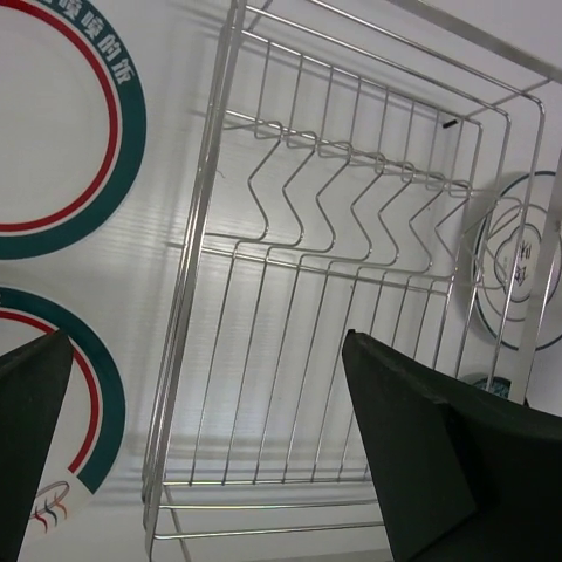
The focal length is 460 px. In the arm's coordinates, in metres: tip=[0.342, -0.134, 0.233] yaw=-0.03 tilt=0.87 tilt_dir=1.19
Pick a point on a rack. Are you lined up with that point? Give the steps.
Rack: at (363, 146)
Spot straight below the gripper: (107, 287)
Offset right in the picture ≈ 0.235 m
Offset up in the picture ≈ 0.123 m
Picture right, in the arm's axes = (cos(yaw), sin(yaw)) = (cos(-0.03), sin(-0.03)) = (1.000, -0.030)
Picture up, in the arm's axes = (-sin(yaw), cos(yaw)) = (0.030, 1.000)
Move = offset right × picture right + offset up × picture up = 0.235 × (1.000, -0.030) + 0.123 × (0.030, 1.000) = (0.239, 0.116) m
Target = tip + move = (0.342, -0.134) + (0.239, 0.116) = (0.581, -0.018) m
Length of the move = √(0.239² + 0.116²) = 0.266 m
Lined up (within 0.02 m)? 0.266 ≥ 0.02, so no
